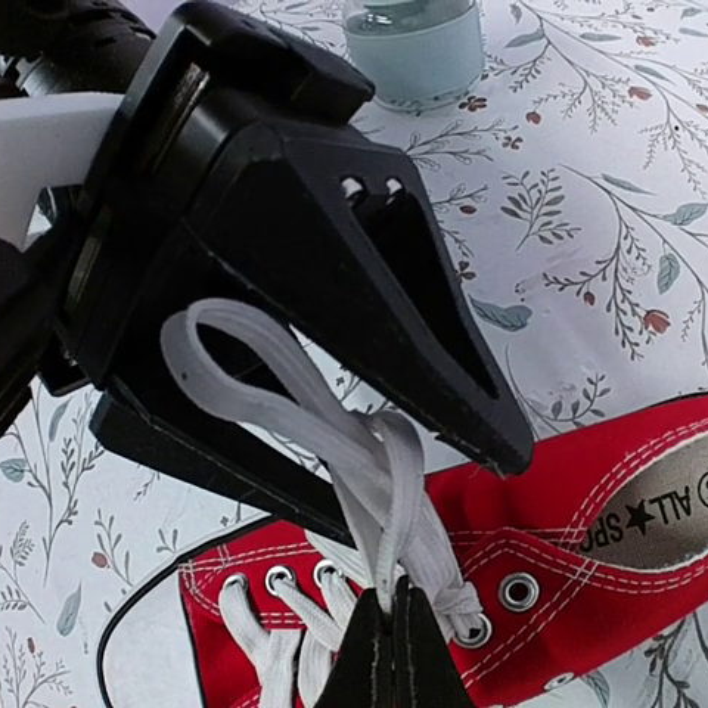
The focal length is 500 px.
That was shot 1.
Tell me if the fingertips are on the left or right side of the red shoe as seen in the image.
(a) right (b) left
(b) left

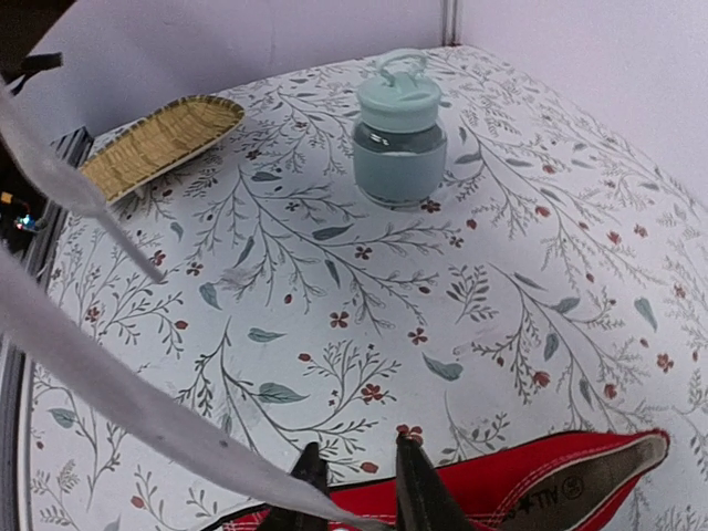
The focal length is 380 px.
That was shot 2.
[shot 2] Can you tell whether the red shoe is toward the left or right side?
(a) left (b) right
(b) right

